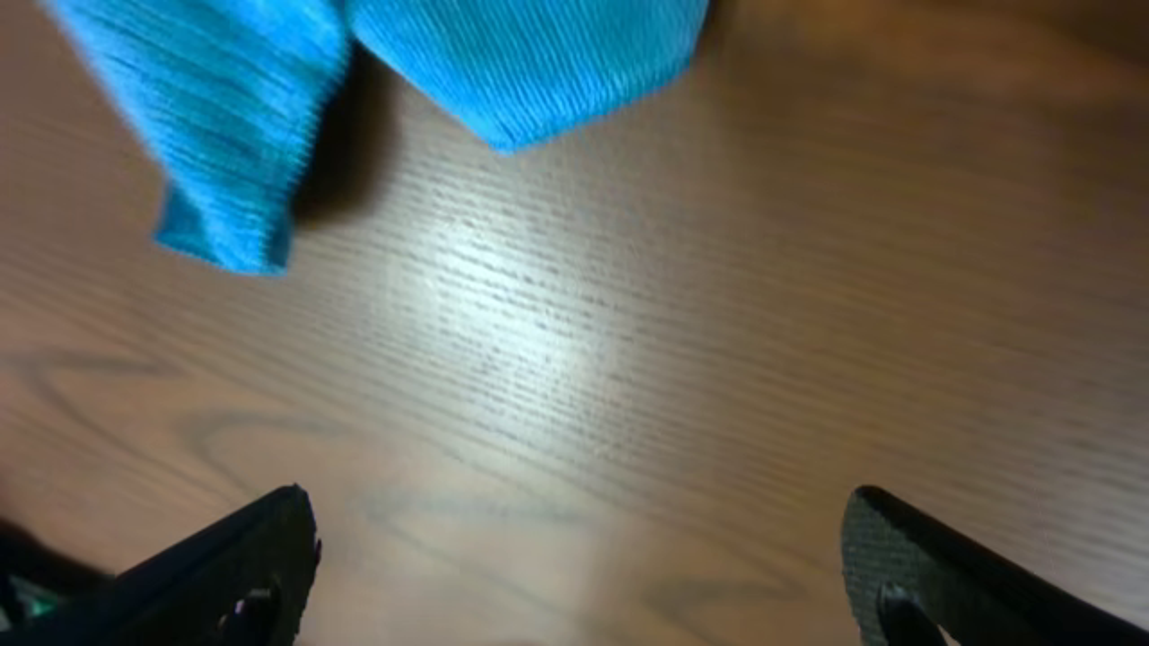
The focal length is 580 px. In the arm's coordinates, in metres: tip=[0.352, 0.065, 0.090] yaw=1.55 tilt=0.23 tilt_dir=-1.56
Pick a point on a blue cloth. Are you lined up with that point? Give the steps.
Blue cloth: pixel (221, 70)
Spot straight below the gripper: (643, 297)
Offset right in the picture ~ -0.112 m
Offset up in the picture ~ 0.068 m
Picture right, in the arm's axes = (cos(yaw), sin(yaw)) = (cos(1.55), sin(1.55)) = (0.021, 1.000)
Picture up, in the arm's axes = (-sin(yaw), cos(yaw)) = (-1.000, 0.021)
Move = offset right * picture right + offset up * picture up = -0.112 * (0.021, 1.000) + 0.068 * (-1.000, 0.021) = (-0.070, -0.111) m
Target = tip + move = (0.352, 0.065) + (-0.070, -0.111) = (0.282, -0.046) m
Length of the move = sqrt((-0.070)**2 + (-0.111)**2) = 0.131 m
Lined up (within 0.02 m)? 0.131 >= 0.02, so no
